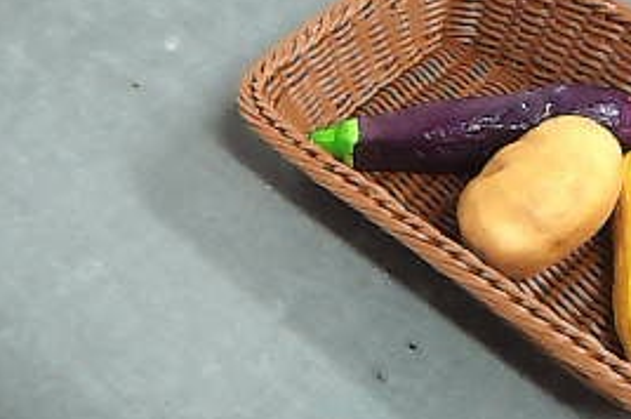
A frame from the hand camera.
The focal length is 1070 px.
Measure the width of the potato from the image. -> I'd estimate 5.9 centimeters.
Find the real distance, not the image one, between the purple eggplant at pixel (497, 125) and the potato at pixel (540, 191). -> Roughly 6.1 centimeters in a straight line.
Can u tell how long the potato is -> It comes to about 8.6 centimeters.
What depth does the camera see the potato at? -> That's 50.3 centimeters.
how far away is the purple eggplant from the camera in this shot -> It's roughly 55.0 centimeters from the lens.
